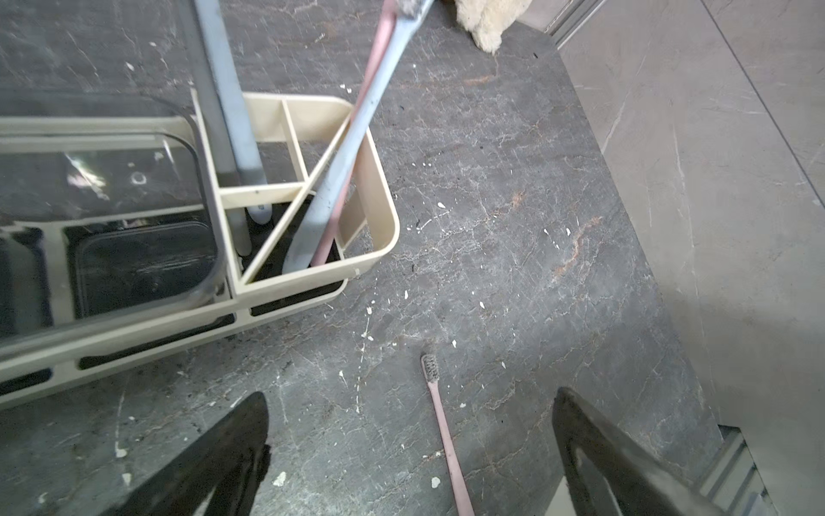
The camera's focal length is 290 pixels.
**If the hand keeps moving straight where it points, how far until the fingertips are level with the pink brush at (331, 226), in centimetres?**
10.5 centimetres

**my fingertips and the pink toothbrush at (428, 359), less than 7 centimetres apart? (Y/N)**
N

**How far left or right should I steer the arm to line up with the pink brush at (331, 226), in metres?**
0.051 metres to the left

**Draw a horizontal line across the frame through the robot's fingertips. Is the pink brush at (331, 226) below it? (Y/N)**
N

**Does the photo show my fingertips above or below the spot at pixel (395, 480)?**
above

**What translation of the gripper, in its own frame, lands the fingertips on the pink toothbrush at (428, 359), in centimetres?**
1.4 centimetres to the right; 10.5 centimetres down; 11.9 centimetres forward

